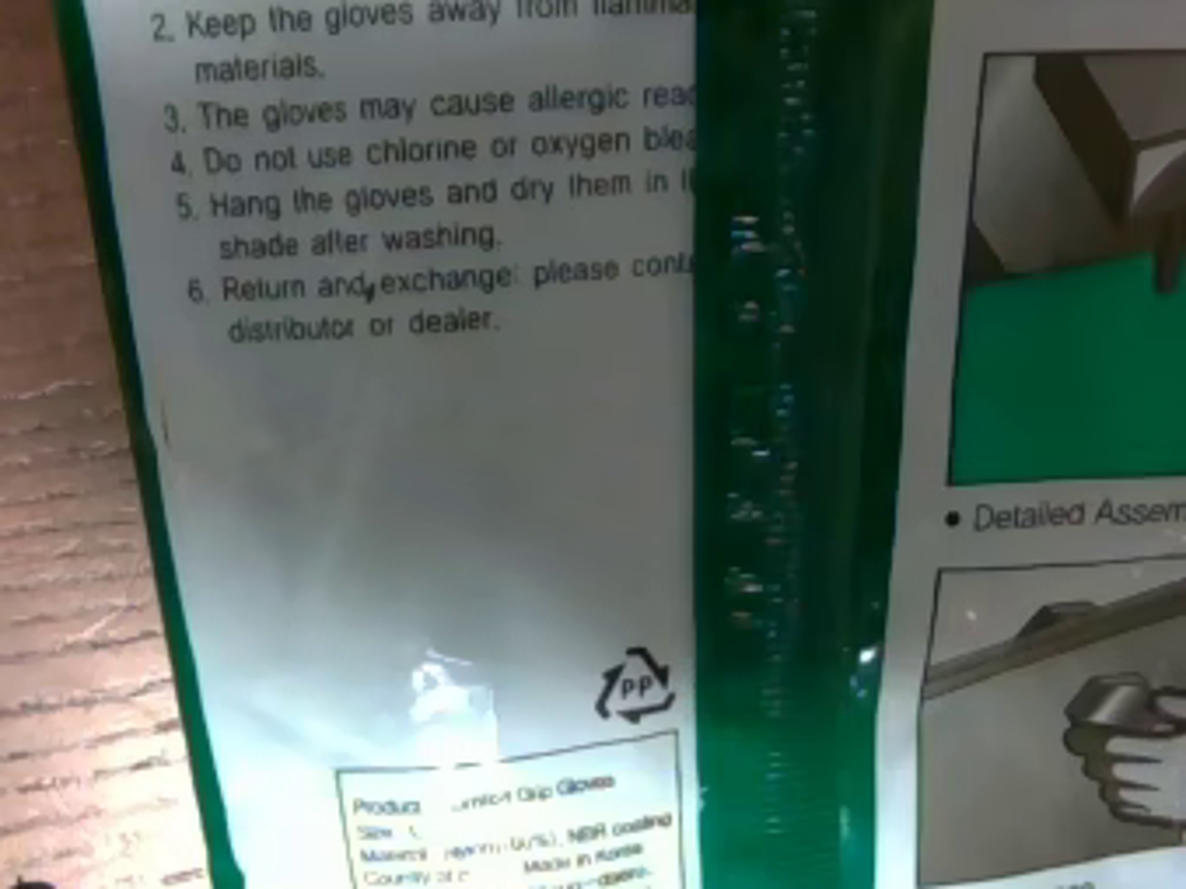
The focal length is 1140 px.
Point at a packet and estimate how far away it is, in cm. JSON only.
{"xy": [386, 106], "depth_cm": 9.2}
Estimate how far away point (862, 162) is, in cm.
9.6
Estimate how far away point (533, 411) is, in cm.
10.1
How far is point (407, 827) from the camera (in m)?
0.114
